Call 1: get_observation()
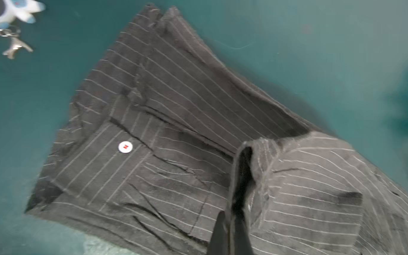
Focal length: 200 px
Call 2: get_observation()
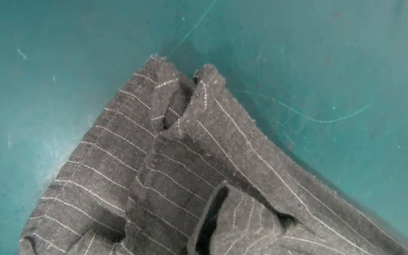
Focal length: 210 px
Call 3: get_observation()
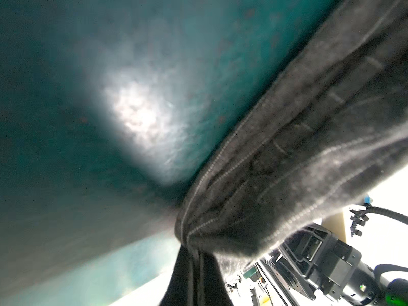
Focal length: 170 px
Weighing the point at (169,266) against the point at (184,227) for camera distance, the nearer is the point at (184,227).
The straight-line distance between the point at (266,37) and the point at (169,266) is 7.0 inches.
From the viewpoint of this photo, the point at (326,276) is 8.8 inches away.
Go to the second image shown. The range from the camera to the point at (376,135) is 5.5 inches.
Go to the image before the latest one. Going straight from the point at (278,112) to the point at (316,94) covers 1.0 inches.
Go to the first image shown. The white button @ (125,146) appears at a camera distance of 8.2 inches.
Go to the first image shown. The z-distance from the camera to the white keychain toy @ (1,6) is 7.4 inches.
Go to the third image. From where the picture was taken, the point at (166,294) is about 2.4 inches away.
